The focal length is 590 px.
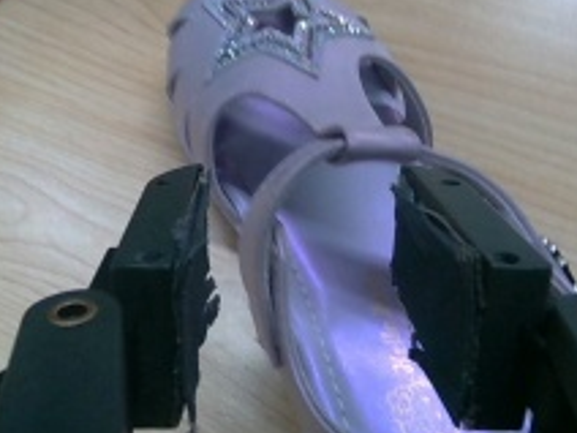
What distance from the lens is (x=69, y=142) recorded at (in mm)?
204

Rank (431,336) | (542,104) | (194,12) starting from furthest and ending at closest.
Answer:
(542,104), (194,12), (431,336)

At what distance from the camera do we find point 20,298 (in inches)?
6.92

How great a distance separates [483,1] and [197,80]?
132 millimetres

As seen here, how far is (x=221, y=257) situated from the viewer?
182 mm

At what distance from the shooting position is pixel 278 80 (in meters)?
0.150

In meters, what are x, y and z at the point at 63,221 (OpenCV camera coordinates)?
(-0.073, 0.002, 0.188)

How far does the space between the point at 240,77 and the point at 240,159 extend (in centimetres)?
2.3

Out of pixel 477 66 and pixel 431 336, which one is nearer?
pixel 431 336

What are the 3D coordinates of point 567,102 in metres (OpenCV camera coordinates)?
(0.096, -0.040, 0.209)

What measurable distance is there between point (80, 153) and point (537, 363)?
0.166 meters

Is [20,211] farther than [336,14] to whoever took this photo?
Yes

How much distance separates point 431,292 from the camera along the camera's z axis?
89 millimetres

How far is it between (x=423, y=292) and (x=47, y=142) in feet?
0.520

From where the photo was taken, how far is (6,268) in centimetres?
18.0

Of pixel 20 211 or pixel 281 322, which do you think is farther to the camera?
pixel 20 211

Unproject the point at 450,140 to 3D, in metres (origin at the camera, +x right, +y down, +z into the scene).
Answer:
(0.054, -0.026, 0.201)

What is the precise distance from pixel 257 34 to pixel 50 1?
0.129 m

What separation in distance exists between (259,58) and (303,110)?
23mm

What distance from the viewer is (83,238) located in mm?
185

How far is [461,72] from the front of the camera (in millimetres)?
216

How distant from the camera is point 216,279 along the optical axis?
0.585 ft

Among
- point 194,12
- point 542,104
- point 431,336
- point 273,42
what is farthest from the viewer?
point 542,104
